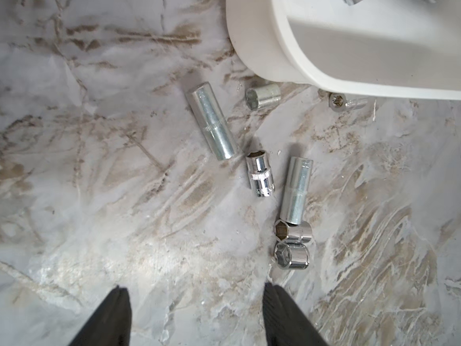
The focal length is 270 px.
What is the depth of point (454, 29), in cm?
23.3
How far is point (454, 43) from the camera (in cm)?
23.3
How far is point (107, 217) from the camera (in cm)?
16.5
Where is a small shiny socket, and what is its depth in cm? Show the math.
Position in the image: (212, 121)
Edges: (196, 86), (228, 158)
Size in pixels = √((228 − 196)² + (158 − 86)²) = 79 px
True size ≈ 4.7 cm
Distance = focal length × true size / size in pixels = 270 × 4.7 / 79 = 16.1 cm
